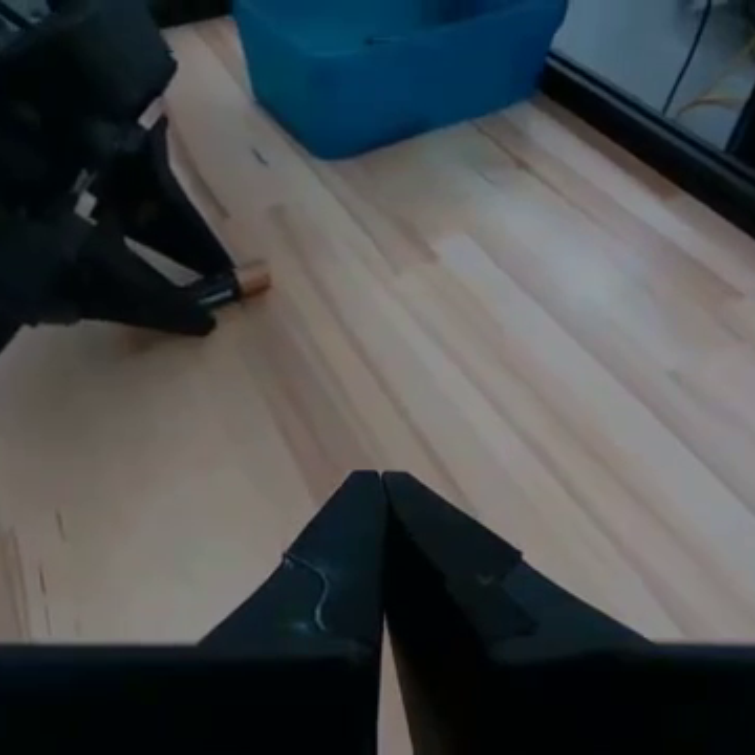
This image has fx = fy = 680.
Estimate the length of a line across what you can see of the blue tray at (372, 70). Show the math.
Physical span ≈ 18.3 cm
Opposite edges: (252, 79), (535, 79)
Span in pixels = 535 - 252 = 283 px
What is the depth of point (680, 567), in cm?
24.1
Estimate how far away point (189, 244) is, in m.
0.337
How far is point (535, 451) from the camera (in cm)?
27.4
